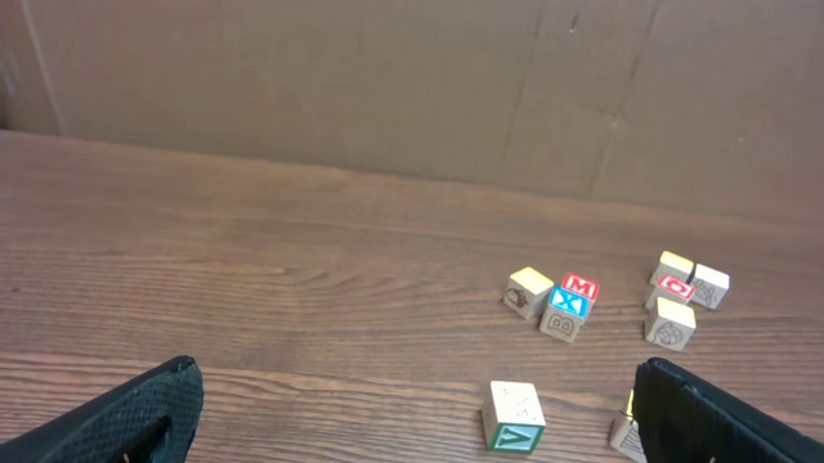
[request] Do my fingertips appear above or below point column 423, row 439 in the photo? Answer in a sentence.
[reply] In the photo, the fingertips are above point column 423, row 439.
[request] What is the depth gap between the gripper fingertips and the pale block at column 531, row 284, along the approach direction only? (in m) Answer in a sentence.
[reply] The gripper's remaining advance to be level with the pale block at column 531, row 284 is 0.239 metres.
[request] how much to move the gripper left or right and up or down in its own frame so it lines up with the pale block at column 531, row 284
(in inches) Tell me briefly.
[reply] Move the gripper 4.1 inches right and 5.1 inches down.
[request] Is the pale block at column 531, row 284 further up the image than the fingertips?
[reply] Yes.
